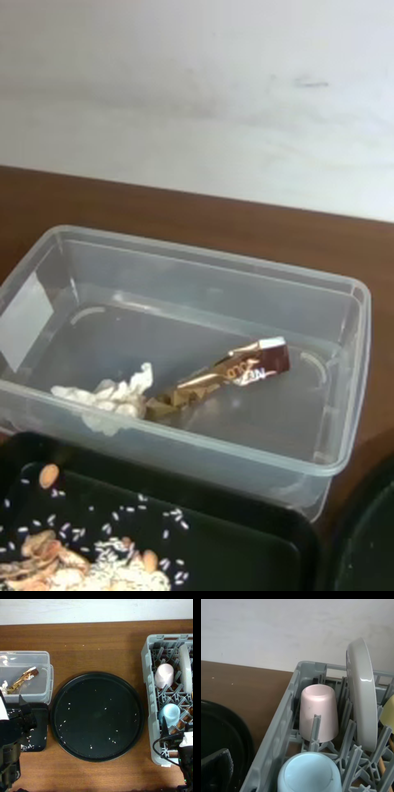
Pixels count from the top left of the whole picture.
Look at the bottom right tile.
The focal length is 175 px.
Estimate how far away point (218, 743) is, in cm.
30.2
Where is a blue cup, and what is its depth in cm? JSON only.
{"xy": [306, 773], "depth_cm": 15.9}
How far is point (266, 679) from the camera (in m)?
0.55
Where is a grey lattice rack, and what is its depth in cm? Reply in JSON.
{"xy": [277, 722], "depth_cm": 22.6}
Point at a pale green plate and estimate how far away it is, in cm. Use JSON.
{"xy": [363, 695], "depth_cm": 20.6}
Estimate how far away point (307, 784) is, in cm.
15.0
